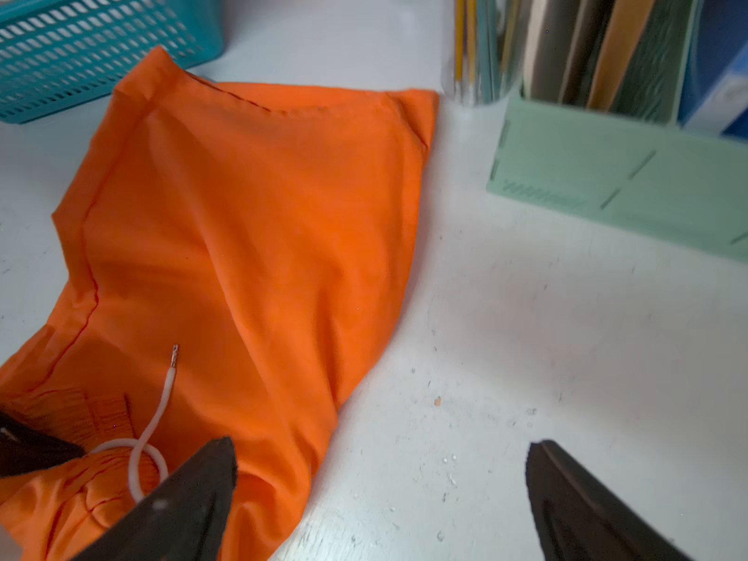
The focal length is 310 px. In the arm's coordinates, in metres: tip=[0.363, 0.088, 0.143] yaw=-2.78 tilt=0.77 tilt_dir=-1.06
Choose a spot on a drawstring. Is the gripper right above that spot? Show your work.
Drawstring: pixel (165, 389)
Where the gripper would land: (420, 416)
Offset right in the image: about -0.194 m
Offset up in the image: about 0.016 m
Image right, in the arm's axes = (cos(yaw), sin(yaw)) = (cos(-2.78), sin(-2.78)) = (-0.935, -0.354)
Image up, in the arm's axes = (-sin(yaw), cos(yaw)) = (0.354, -0.935)
Move = offset right * image right + offset up * image up = -0.194 * (-0.935, -0.354) + 0.016 * (0.354, -0.935) = (0.187, 0.054) m
Target = tip + move = (0.363, 0.088) + (0.187, 0.054) = (0.550, 0.142) m
Distance to move = sqrt(0.187^2 + 0.054^2) = 0.195 m
Lined up (within 0.02 m)? 0.195 >= 0.02, so no
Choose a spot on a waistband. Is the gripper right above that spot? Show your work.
Waistband: pixel (79, 407)
Where the gripper would land: (420, 416)
Offset right in the image: about -0.244 m
Offset up in the image: about 0.004 m
Image right, in the arm's axes = (cos(yaw), sin(yaw)) = (cos(-2.78), sin(-2.78)) = (-0.935, -0.354)
Image up, in the arm's axes = (-sin(yaw), cos(yaw)) = (0.354, -0.935)
Move = offset right * image right + offset up * image up = -0.244 * (-0.935, -0.354) + 0.004 * (0.354, -0.935) = (0.230, 0.083) m
Target = tip + move = (0.363, 0.088) + (0.230, 0.083) = (0.593, 0.171) m
Distance to move = sqrt(0.230^2 + 0.083^2) = 0.245 m
Lined up (within 0.02 m)? 0.245 >= 0.02, so no
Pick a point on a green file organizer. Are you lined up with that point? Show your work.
Green file organizer: pixel (681, 208)
Where the gripper would land: (420, 416)
Offset right in the image: about 0.172 m
Offset up in the image: about 0.122 m
Image right, in the arm's axes = (cos(yaw), sin(yaw)) = (cos(-2.78), sin(-2.78)) = (-0.935, -0.354)
Image up, in the arm's axes = (-sin(yaw), cos(yaw)) = (0.354, -0.935)
Move = offset right * image right + offset up * image up = 0.172 * (-0.935, -0.354) + 0.122 * (0.354, -0.935) = (-0.118, -0.175) m
Target = tip + move = (0.363, 0.088) + (-0.118, -0.175) = (0.245, -0.087) m
Distance to move = sqrt((-0.118)^2 + (-0.175)^2) = 0.211 m
Lined up (within 0.02 m)? 0.211 >= 0.02, so no
